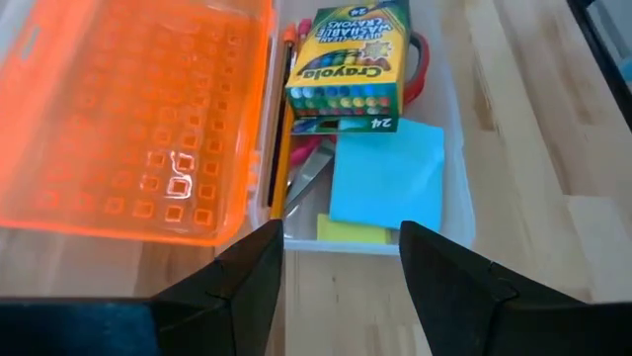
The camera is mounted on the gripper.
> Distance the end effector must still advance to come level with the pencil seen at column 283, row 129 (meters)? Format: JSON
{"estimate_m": 0.13}
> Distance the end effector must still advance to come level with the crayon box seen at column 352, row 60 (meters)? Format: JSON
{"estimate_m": 0.12}
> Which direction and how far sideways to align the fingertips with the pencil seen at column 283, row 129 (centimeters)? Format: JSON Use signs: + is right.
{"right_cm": -3}
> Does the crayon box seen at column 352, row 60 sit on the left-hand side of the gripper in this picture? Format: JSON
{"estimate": false}
